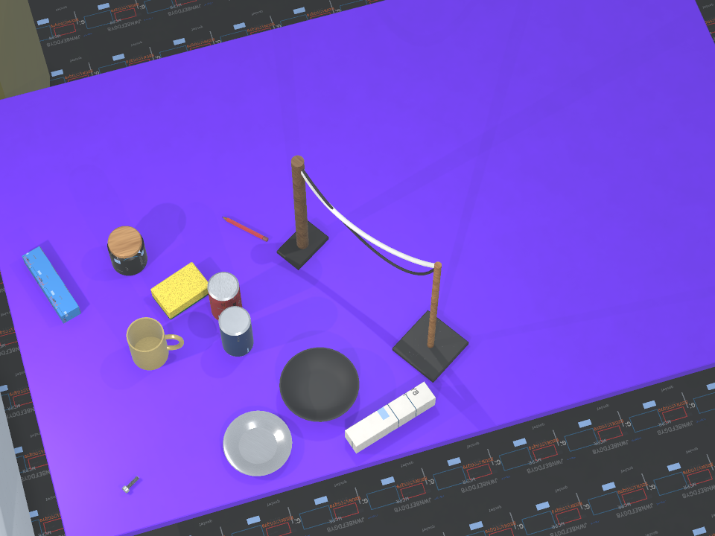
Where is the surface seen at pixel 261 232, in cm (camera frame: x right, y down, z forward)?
(-20.7, -7.6, 401.7)

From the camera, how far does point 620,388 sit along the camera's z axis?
3.866 meters

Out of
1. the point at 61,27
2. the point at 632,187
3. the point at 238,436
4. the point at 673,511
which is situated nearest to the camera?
the point at 238,436

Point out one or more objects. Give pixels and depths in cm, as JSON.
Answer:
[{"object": "box", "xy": [51, 284], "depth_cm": 392.3}, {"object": "jar", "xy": [126, 251], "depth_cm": 388.9}]

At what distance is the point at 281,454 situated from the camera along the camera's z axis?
12.444 ft

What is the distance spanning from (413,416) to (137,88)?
3.259 feet

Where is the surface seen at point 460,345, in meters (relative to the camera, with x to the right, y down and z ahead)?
(0.216, 0.161, 3.891)

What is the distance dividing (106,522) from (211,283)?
1.736ft

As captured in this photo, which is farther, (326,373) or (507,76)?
(507,76)

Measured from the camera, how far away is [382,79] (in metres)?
4.178

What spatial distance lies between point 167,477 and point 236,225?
1.910 ft

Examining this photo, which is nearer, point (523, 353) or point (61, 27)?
point (523, 353)

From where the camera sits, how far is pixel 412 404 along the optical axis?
3804 millimetres

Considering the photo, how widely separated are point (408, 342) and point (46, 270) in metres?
0.781

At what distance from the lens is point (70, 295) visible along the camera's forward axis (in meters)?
3.912

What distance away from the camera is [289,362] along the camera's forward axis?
3844 millimetres

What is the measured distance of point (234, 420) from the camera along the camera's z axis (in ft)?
12.520

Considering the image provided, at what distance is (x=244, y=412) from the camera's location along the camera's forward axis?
12.610 feet
